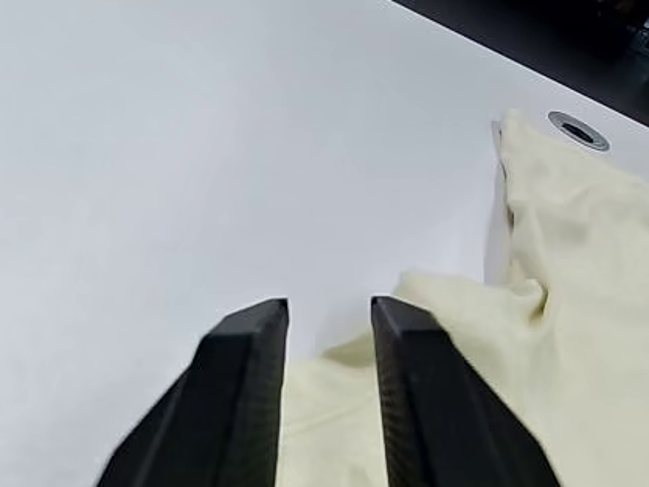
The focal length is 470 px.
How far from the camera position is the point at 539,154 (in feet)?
1.238

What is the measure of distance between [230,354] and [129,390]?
104mm

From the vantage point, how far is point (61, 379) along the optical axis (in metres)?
0.154

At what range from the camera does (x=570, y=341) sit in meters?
0.233

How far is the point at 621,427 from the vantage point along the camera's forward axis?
20.7 centimetres

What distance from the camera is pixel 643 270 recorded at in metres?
0.301

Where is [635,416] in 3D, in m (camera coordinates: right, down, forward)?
(0.154, 0.085, 0.214)

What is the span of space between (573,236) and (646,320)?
0.068 meters

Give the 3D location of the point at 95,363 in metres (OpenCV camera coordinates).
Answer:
(-0.077, 0.041, 0.161)

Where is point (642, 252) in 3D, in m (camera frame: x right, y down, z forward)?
(0.224, 0.006, 0.318)

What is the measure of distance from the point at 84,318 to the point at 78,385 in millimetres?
25

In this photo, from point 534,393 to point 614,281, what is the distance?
0.405ft

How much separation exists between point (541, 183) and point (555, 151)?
68 mm

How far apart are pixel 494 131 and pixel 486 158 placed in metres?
0.050

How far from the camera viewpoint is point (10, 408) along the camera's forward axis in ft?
0.466

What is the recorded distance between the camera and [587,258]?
0.290 metres

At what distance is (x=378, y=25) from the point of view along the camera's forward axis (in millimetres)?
462

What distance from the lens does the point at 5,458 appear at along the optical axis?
13.4 cm
